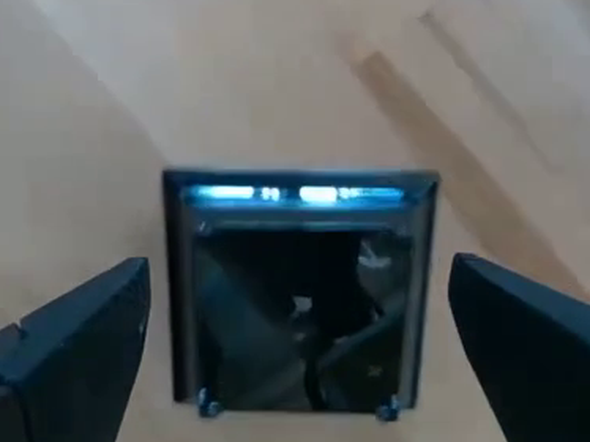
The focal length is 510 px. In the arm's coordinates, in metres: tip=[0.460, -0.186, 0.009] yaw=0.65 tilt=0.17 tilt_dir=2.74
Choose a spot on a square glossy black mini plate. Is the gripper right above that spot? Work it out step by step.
Square glossy black mini plate: pixel (297, 330)
Where the gripper would land: (308, 271)
Gap right in the image ~ -0.001 m
Gap up in the image ~ -0.015 m
Image right, in the arm's axes = (cos(yaw), sin(yaw)) = (cos(0.65), sin(0.65)) = (0.796, 0.605)
Image up, in the arm's axes = (-sin(yaw), cos(yaw)) = (-0.605, 0.796)
Move = gap right * image right + gap up * image up = -0.001 * (0.796, 0.605) + (-0.015) * (-0.605, 0.796) = (0.008, -0.013) m
Target = tip + move = (0.460, -0.186) + (0.008, -0.013) = (0.468, -0.199) m
Length of the move = sqrt(0.008**2 + (-0.013)**2) = 0.015 m
Lined up (within 0.02 m)? 0.015 < 0.02, so yes
